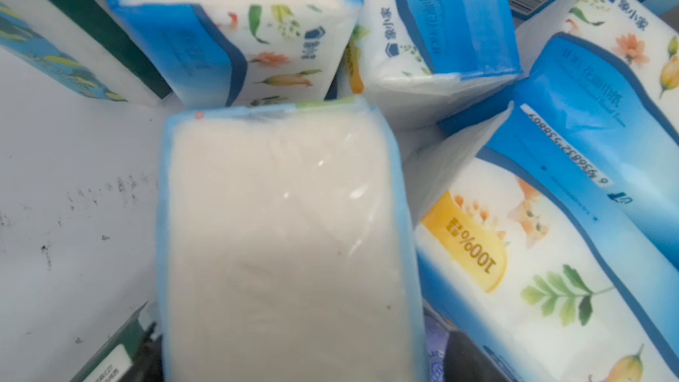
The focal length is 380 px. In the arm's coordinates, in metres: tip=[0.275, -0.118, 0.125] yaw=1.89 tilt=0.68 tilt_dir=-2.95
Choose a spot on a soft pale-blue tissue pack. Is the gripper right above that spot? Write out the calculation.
Soft pale-blue tissue pack: pixel (281, 281)
Where the gripper would land: (313, 355)
Error right in the image ≈ -0.009 m
Error up in the image ≈ 0.021 m
Image right, in the arm's axes = (cos(yaw), sin(yaw)) = (cos(1.89), sin(1.89)) = (-0.314, 0.949)
Image up, in the arm's axes = (-sin(yaw), cos(yaw)) = (-0.949, -0.314)
Move = error right × image right + error up × image up = -0.009 × (-0.314, 0.949) + 0.021 × (-0.949, -0.314) = (-0.017, -0.015) m
Goal = tip + move = (0.275, -0.118) + (-0.017, -0.015) = (0.258, -0.133) m
Distance to move = √((-0.017)² + (-0.015)²) = 0.023 m
Lined up (within 0.02 m)? 0.023 ≥ 0.02, so no
